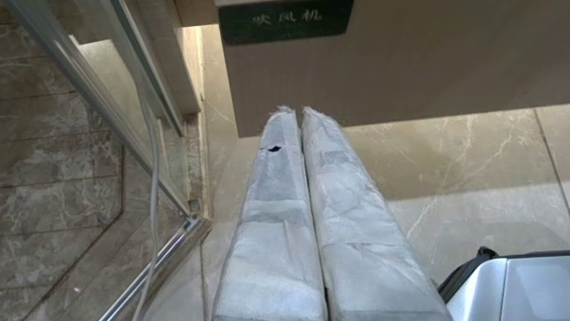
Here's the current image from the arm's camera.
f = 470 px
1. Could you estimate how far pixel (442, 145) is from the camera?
Measured from the camera, pixel (442, 145) is 0.789 m away.
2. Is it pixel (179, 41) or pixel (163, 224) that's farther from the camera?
Depth comparison of pixel (179, 41) and pixel (163, 224): the farther is pixel (163, 224).
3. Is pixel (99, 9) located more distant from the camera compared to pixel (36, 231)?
No
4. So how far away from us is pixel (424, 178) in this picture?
Pixel (424, 178) appears at a camera distance of 0.768 m.
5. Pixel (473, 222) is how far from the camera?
Along the camera's viewing axis, pixel (473, 222) is 0.747 m out.
